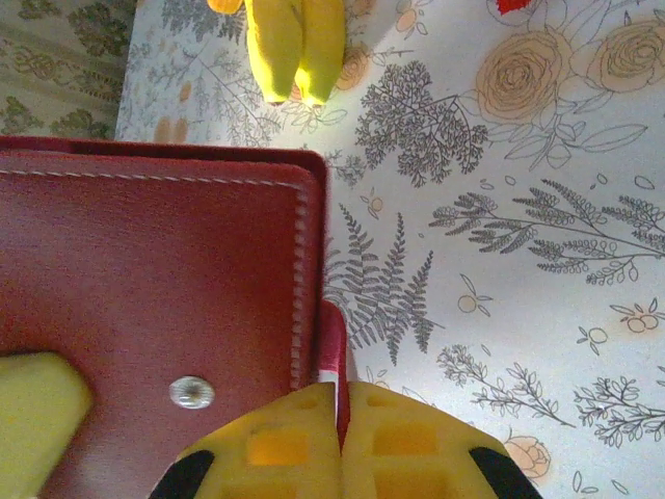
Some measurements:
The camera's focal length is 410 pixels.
Operator: Check which of point x=637, y=377 and the holder at x=335, y=348 is farther from the camera.
Robot: Point x=637, y=377.
Operator: Does the camera see point x=196, y=128 at a greater distance than point x=499, y=300? (yes/no)
Robot: Yes.
Operator: what is distance between the holder at x=335, y=348 and point x=399, y=283
Report lengths in inches.
Robot: 5 inches.
Operator: Please report the distance between the lens and point x=399, y=283. Report lengths in inches.
Robot: 8 inches.
Operator: please estimate depth for point x=272, y=435
Report lengths in inches.
Robot: 3 inches.
